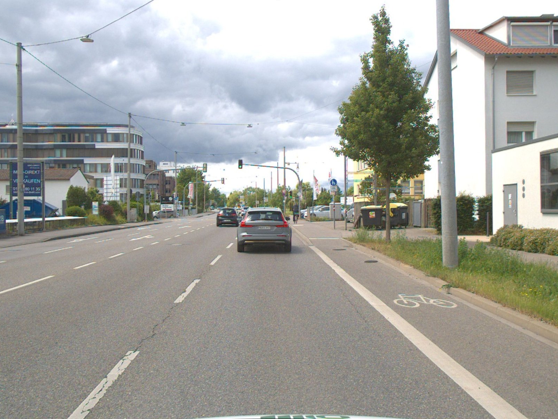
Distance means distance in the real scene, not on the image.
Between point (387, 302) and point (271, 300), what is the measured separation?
1.85 metres

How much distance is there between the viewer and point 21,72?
30.7 m

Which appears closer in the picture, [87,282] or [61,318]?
[61,318]

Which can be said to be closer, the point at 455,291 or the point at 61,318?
the point at 61,318

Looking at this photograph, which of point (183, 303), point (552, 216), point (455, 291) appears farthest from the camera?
point (552, 216)

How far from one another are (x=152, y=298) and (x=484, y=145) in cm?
2640

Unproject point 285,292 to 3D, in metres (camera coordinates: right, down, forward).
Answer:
(0.11, 1.39, 9.96)

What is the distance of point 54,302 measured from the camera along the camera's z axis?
8.54 meters

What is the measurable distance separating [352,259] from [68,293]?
28.6ft

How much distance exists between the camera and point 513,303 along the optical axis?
8.27 m

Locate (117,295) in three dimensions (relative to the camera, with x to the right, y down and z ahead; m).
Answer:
(-2.71, 1.36, 9.40)

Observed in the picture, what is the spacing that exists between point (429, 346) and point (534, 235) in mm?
13668

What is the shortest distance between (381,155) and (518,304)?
13.7 m

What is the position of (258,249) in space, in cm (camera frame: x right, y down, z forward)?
(-74, 135, 2027)

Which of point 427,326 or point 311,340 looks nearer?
point 311,340

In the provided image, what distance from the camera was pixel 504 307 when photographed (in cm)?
821

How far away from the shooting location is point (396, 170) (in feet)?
70.3

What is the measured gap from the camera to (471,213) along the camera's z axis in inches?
1108

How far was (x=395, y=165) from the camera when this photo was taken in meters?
22.2

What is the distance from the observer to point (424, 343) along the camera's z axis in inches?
246

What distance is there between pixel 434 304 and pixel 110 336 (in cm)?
498

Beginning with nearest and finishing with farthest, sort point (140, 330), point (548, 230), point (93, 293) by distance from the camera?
point (140, 330), point (93, 293), point (548, 230)

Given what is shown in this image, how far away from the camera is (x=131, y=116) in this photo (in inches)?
2178
